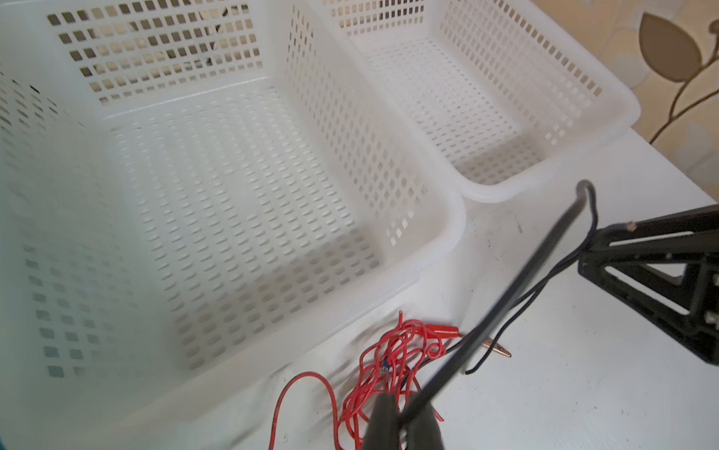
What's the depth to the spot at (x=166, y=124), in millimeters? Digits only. 377
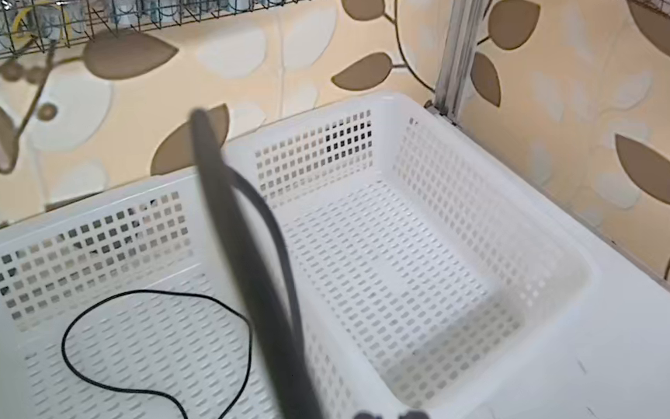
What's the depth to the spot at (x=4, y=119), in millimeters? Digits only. 476
